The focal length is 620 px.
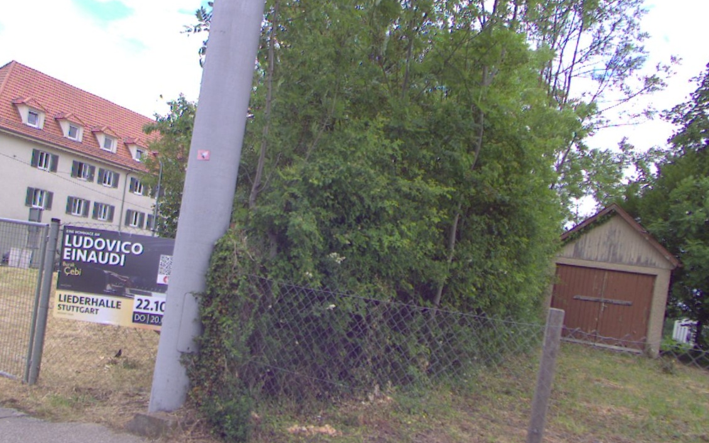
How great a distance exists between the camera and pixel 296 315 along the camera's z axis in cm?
530

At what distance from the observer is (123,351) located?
7760 millimetres

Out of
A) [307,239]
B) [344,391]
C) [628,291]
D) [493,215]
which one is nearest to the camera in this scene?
[307,239]

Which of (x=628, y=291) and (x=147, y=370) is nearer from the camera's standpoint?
(x=147, y=370)

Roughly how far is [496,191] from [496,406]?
233 centimetres

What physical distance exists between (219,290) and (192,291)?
0.21 m

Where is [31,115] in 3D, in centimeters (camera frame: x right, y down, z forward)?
(-2504, -799, 4642)

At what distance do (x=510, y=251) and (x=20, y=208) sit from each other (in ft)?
146

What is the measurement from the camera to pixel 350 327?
5534 millimetres

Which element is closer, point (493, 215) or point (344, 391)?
point (344, 391)

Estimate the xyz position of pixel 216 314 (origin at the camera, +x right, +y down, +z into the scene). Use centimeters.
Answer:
(-102, 66, 446)

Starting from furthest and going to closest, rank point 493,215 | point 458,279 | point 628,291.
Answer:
point 628,291 > point 493,215 > point 458,279

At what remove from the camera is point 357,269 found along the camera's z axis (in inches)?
225

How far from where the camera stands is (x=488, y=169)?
7.51 meters

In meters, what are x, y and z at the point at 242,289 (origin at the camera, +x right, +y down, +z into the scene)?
(-0.82, 0.48, 4.45)

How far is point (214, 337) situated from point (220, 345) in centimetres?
8

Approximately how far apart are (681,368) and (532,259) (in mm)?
8179

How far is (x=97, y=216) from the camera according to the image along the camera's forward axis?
167 ft

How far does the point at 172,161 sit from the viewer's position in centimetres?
3719

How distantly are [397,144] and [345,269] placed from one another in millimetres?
1265

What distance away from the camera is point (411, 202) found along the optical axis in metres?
6.70

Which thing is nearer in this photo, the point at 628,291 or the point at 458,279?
the point at 458,279

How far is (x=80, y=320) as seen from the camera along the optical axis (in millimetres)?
5455
